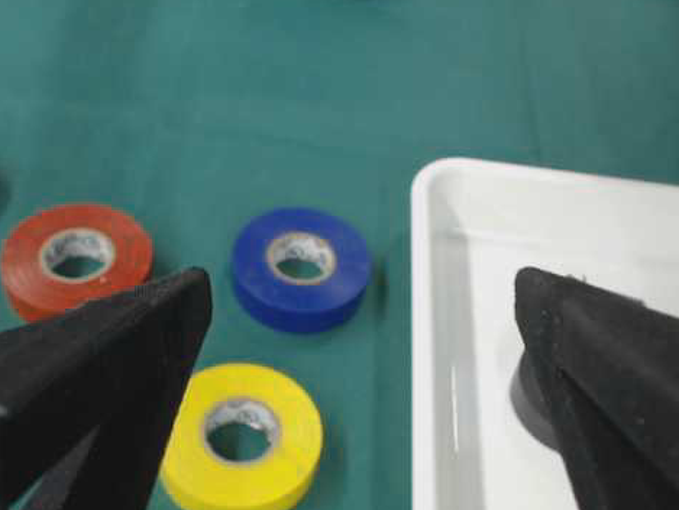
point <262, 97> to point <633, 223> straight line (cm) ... 24.0
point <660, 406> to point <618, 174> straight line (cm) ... 52.3
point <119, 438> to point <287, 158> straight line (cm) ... 44.1
